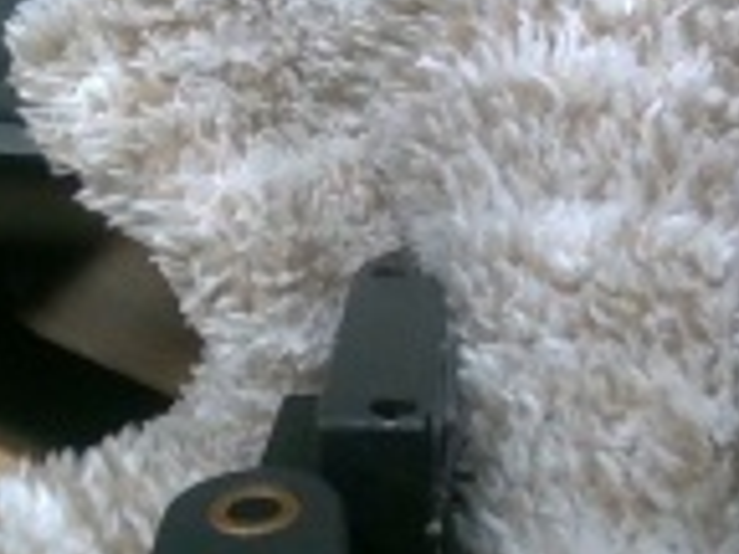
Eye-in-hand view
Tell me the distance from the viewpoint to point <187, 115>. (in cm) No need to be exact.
12 cm.

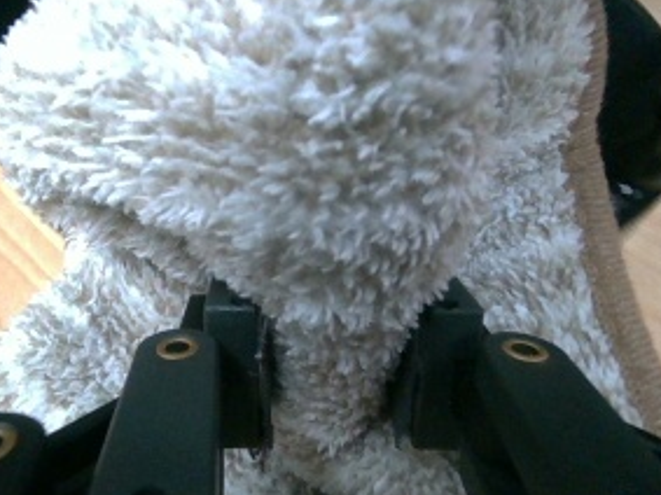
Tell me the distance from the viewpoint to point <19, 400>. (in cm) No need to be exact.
9 cm.

